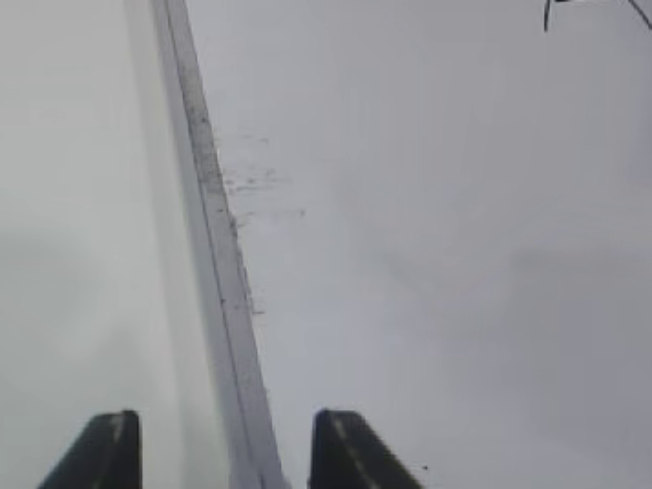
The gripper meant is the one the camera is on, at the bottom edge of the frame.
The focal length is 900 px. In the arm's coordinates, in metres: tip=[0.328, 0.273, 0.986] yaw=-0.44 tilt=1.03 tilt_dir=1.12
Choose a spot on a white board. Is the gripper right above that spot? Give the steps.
White board: at (510, 205)
Going straight down, the gripper lands: below the image
Error right in the image ≈ 0.136 m
Error up in the image ≈ 0.210 m
Image right, in the arm's axes = (cos(yaw), sin(yaw)) = (cos(-0.44), sin(-0.44)) = (0.905, -0.426)
Image up, in the arm's axes = (-sin(yaw), cos(yaw)) = (0.426, 0.905)
Move = error right · image right + error up · image up = 0.136 · (0.905, -0.426) + 0.210 · (0.426, 0.905) = (0.213, 0.132) m
New position = tip + move = (0.328, 0.273) + (0.213, 0.132) = (0.541, 0.405) m
Length of the move = √(0.213² + 0.132²) = 0.251 m
Lined up (within 0.02 m)? 0.251 ≥ 0.02, so no
